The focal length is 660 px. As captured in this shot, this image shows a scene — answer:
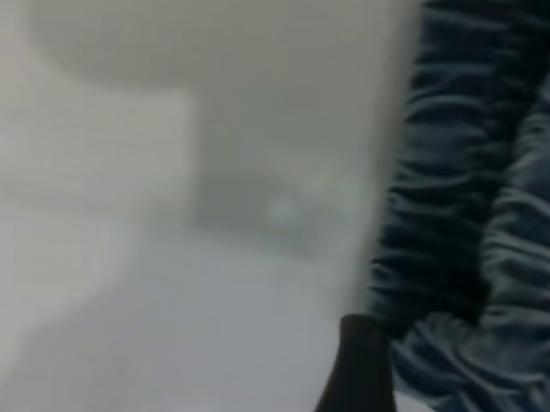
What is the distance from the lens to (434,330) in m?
0.129

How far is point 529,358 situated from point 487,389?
0.011 metres

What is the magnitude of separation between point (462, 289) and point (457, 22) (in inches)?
2.15

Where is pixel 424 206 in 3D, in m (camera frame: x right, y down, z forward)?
(0.031, 0.000, 0.137)

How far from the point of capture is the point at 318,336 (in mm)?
155

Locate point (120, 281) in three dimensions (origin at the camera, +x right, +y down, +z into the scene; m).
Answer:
(-0.034, 0.017, 0.148)

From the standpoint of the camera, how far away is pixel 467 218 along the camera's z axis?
0.440ft

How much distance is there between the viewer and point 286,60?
0.143 metres

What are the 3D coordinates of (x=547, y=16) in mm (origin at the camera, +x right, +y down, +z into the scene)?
(53, -37, 128)

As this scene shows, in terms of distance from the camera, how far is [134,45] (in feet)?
0.455

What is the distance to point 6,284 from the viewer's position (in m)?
0.145

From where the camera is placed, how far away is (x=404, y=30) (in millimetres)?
144

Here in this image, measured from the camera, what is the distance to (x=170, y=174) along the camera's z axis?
0.145 metres

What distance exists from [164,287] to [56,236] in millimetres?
26

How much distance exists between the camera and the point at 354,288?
154mm

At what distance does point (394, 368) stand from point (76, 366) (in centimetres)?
7.1

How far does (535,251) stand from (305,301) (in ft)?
0.176

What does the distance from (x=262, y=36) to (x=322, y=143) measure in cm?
2.7
